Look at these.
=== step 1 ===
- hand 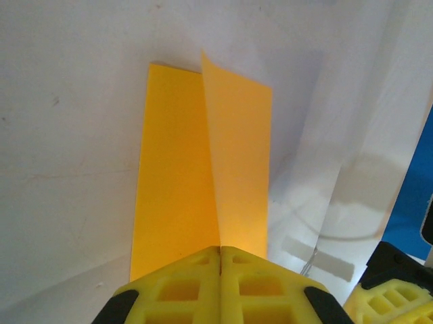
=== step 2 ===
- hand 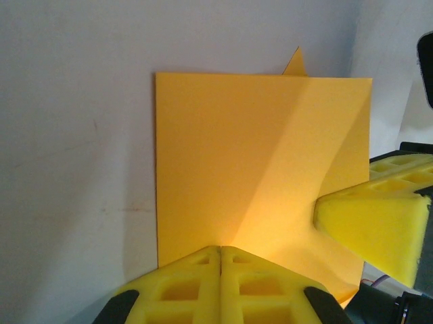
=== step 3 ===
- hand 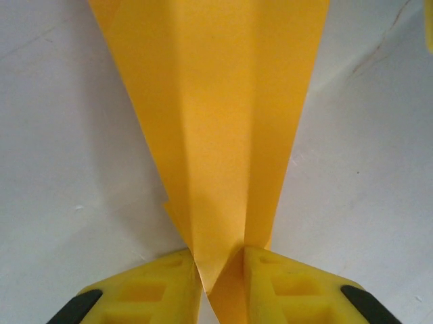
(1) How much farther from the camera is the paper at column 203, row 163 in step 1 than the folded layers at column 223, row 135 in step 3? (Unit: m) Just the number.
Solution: 0.048
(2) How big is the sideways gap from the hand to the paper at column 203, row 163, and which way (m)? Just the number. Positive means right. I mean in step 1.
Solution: -0.008
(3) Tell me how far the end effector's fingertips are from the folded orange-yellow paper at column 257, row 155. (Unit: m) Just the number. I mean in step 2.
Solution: 0.039
